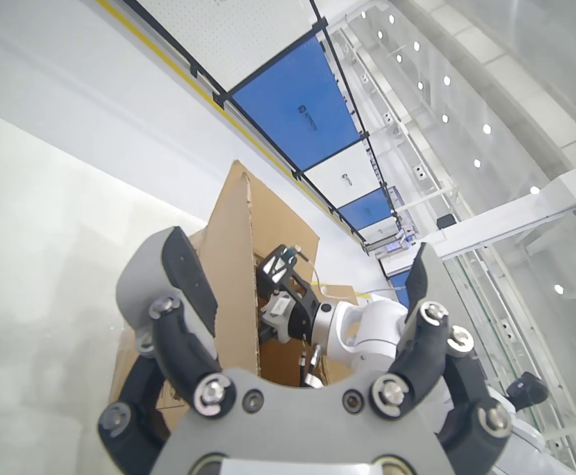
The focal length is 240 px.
Question: How much farther away does the spot at pixel (440,31) sit than the spot at pixel (536,150)?
Answer: 5.0 feet.

Question: If you measured straight from the spot at pixel (112,203) to the spot at pixel (550,173) with a ruler, what would you get?
Answer: 29.4 feet.

Question: Estimate the depth separation of the spot at pixel (155,193) relative to the spot at pixel (112,203).
Answer: 2.8 feet.

Question: I want the depth gap: how far behind the spot at pixel (102,27) is the spot at pixel (550,173)?
Answer: 13.4 feet.

Question: How far away from the viewer does the spot at pixel (482,56) sit?
Answer: 20.2 feet.

Question: how far the spot at pixel (440,31) from the spot at pixel (102,27)
Answer: 33.7 feet.

